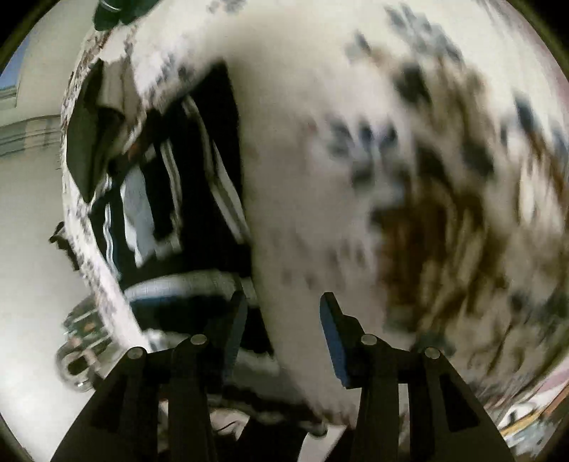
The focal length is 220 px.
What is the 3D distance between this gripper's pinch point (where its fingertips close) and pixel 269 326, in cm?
11.5

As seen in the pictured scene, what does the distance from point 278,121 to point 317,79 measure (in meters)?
0.050

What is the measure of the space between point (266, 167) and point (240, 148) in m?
0.034

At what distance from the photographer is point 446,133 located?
114 millimetres

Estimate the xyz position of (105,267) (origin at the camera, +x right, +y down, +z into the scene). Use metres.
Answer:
(-0.433, 0.069, 0.388)

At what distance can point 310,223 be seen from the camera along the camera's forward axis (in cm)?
17.8

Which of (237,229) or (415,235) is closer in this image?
(415,235)

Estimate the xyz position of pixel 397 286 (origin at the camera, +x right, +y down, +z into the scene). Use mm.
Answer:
(93, 40, 160)

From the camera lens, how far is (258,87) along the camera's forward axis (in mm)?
162

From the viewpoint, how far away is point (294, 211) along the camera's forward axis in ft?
0.595

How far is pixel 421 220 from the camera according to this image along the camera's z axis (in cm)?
14.1

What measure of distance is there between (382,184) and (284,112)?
0.099 metres

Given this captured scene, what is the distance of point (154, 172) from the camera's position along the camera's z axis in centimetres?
24.0

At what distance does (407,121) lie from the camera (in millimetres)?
122

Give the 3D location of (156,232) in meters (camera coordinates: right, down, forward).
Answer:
(-0.177, -0.007, 0.261)

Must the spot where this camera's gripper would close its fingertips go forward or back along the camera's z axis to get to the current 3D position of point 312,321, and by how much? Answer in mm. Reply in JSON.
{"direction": "forward", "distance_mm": 74}

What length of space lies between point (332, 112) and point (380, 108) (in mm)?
38

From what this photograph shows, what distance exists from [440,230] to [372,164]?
73mm

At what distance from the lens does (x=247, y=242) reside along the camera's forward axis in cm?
20.7

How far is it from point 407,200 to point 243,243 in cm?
15.2

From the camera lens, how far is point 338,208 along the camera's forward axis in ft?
0.544

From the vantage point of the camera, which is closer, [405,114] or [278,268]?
[405,114]

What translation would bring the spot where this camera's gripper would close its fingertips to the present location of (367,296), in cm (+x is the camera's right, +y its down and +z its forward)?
(6.9, 1.3, 4.4)

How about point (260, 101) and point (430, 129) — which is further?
point (260, 101)

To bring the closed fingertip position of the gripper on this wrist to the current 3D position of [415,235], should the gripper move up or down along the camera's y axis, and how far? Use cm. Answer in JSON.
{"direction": "up", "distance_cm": 3.9}
